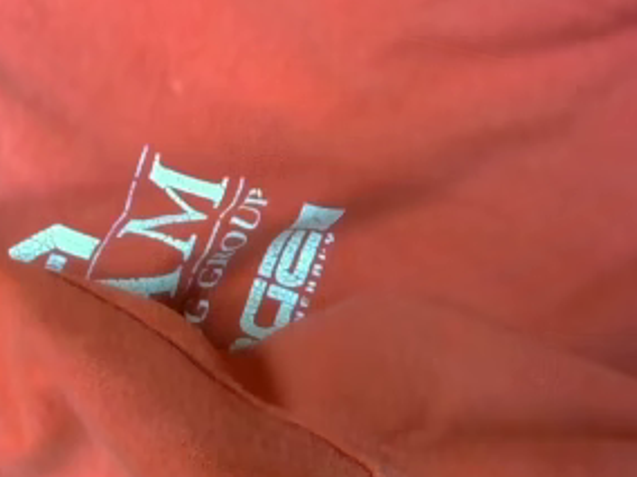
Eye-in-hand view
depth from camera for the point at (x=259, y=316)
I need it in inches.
8.4 in
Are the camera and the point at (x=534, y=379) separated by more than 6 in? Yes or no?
yes
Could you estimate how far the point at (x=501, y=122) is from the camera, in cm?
22.1 cm
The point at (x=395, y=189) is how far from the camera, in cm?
21.8 cm
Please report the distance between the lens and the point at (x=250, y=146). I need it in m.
0.215 m
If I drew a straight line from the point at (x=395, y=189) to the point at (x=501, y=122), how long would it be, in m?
0.035 m
